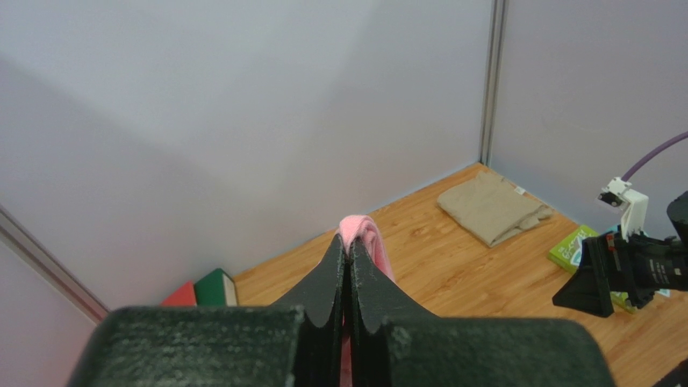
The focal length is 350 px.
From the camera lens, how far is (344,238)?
0.443ft

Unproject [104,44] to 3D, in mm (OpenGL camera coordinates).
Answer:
(-410, 255, -578)

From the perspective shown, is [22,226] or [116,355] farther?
[22,226]

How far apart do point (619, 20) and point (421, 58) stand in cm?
39.6

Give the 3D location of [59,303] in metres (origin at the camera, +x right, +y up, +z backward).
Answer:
(-0.619, -0.228, -0.740)

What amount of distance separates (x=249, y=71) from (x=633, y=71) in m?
0.755

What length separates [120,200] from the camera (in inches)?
28.59

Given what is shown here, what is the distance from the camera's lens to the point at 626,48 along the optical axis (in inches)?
26.07

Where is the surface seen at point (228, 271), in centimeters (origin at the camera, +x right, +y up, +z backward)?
(-33.1, -20.6, -96.0)

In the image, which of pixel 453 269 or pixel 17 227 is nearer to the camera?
pixel 17 227

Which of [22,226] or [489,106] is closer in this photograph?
[22,226]

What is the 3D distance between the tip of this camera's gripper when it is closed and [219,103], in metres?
0.659

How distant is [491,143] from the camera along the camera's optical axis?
43.60 inches

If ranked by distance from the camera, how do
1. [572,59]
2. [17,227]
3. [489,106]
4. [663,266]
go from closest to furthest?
[663,266] < [17,227] < [572,59] < [489,106]

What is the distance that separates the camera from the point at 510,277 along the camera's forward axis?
0.830 meters

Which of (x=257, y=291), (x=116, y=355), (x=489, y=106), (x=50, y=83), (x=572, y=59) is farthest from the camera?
(x=489, y=106)

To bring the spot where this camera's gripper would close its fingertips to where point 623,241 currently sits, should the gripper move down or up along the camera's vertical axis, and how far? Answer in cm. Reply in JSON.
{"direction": "down", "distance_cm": 3.7}

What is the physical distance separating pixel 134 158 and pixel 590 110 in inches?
38.74

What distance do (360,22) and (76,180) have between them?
2.158 ft

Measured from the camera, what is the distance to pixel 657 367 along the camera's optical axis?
0.639 meters

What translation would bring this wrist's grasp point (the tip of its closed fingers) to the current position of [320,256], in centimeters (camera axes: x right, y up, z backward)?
(-8.0, -14.6, -83.1)

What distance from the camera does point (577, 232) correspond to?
86.3cm

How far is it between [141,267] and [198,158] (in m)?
0.318

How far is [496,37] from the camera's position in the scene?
2.996 ft

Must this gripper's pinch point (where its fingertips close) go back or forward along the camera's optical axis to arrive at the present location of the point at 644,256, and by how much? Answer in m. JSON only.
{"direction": "forward", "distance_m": 0.276}

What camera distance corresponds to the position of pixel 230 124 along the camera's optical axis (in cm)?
74.8

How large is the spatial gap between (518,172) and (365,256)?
107.2cm
